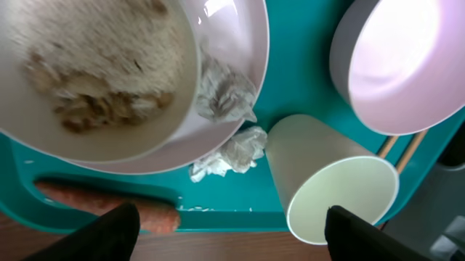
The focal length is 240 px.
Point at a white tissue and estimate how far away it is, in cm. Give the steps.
Pixel: (235, 156)
Edge pixels: (221, 146), (240, 172)
Apparent size = √((240 − 221)² + (172 − 146)²) = 32 px
True size ≈ 2.5 cm
Depth = focal length × true size / apparent size = 240 × 2.5 / 32 = 18.8 cm
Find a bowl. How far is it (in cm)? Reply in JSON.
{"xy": [397, 54], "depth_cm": 19.6}
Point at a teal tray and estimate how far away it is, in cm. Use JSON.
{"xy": [299, 91], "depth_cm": 20.1}
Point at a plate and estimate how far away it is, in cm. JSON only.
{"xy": [229, 21], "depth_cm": 15.6}
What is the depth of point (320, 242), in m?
0.17
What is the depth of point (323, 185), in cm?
19.7
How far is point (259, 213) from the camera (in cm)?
26.5
